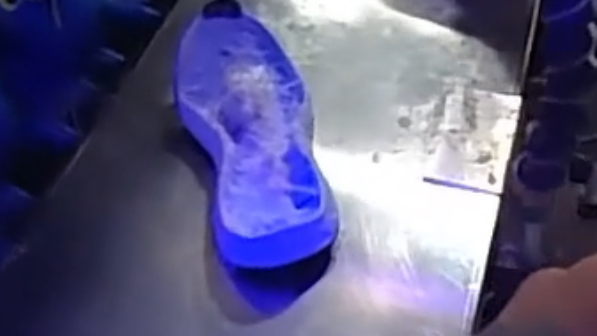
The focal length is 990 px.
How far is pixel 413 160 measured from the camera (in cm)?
56.6

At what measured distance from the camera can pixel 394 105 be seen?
0.595 metres

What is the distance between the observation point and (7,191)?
0.588 metres

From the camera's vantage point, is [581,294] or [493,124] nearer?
[581,294]

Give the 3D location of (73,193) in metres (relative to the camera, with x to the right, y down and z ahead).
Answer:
(-0.124, 0.014, 0.541)

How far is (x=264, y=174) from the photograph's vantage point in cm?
53.9

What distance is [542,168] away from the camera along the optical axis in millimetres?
520

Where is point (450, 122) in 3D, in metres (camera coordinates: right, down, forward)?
(0.090, -0.027, 0.586)

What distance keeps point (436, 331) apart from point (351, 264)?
0.180 ft

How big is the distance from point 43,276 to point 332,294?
0.487ft

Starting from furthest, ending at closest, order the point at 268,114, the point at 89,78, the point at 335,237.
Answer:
the point at 89,78, the point at 268,114, the point at 335,237

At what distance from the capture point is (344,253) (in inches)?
20.19

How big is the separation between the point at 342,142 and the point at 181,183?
9.6 cm

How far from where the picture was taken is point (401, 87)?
1.988ft

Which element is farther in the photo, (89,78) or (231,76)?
(89,78)

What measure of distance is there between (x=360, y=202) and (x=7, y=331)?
0.635 ft

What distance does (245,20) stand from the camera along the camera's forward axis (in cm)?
60.9

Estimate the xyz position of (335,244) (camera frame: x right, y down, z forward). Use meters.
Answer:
(0.019, 0.040, 0.512)

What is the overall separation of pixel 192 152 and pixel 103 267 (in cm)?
9.2

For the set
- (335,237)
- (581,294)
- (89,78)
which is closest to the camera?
(581,294)

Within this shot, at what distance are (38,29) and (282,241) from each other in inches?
10.15

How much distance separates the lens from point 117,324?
48.9cm

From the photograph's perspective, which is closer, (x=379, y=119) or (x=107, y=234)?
(x=107, y=234)
